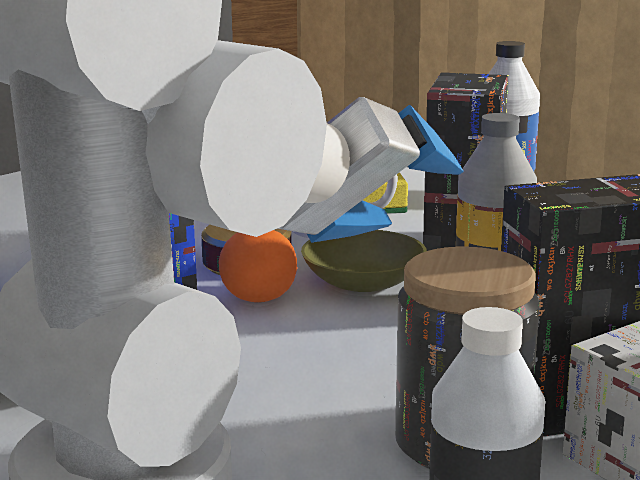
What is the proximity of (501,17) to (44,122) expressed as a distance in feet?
12.36

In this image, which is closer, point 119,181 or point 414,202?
point 119,181

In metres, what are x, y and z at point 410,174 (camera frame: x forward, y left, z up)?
(1.288, -0.110, 0.080)

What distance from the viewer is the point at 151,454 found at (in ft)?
1.89

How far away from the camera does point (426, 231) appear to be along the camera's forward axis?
39.07 inches

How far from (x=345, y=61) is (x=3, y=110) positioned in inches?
145.26

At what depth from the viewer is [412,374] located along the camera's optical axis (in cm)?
65.2

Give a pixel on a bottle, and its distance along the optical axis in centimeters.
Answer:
(487, 405), 52.4 centimeters

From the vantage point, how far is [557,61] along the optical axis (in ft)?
12.97

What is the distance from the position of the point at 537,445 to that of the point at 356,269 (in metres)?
0.46

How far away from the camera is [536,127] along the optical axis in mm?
1139

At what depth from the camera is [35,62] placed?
19.91 inches

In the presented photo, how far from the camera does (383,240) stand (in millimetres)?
1001

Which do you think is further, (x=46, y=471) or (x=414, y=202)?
(x=414, y=202)

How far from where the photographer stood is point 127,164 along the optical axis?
1.775 ft

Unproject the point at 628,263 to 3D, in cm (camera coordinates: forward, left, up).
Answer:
(67.7, -19.7, -1.5)

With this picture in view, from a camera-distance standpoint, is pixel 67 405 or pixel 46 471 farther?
pixel 46 471

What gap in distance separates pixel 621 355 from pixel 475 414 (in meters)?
0.16
